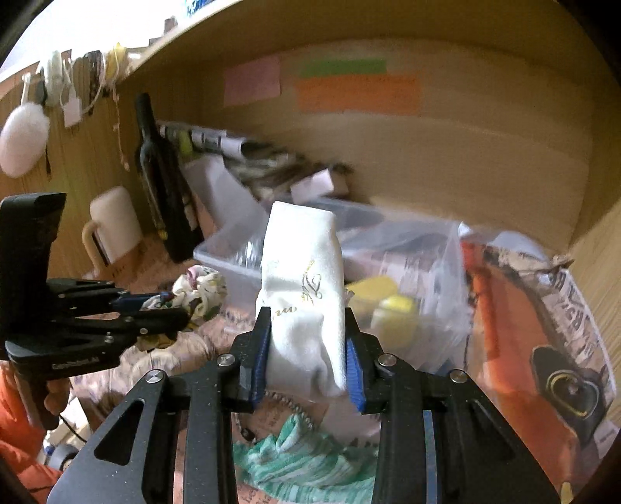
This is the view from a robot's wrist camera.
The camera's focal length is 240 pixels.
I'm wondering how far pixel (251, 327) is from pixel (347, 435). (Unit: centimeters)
That's roughly 14 cm.
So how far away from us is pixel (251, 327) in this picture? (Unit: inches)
About 9 in from the camera.
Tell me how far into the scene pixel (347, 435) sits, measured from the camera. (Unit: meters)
0.14 m or so.
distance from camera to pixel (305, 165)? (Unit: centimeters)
It's roughly 39 cm from the lens.
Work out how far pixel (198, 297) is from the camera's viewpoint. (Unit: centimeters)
I'd estimate 17 cm.
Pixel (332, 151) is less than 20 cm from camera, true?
no
